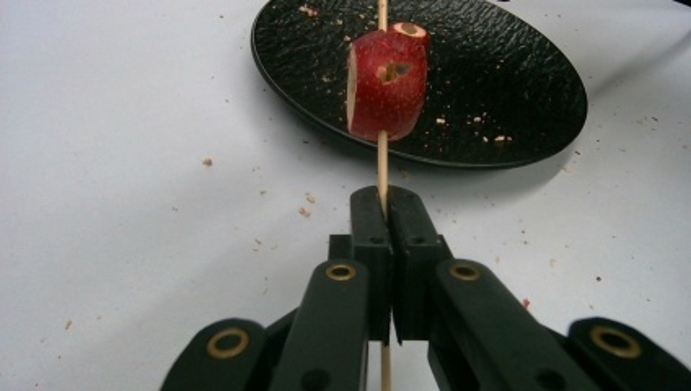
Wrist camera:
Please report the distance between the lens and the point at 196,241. 14.3 cm
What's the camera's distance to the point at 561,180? 19.6 cm
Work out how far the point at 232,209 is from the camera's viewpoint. 15.5 cm
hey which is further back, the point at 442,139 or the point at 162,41 the point at 162,41
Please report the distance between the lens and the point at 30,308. 11.9 cm
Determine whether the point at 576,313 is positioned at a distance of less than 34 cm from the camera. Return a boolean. true
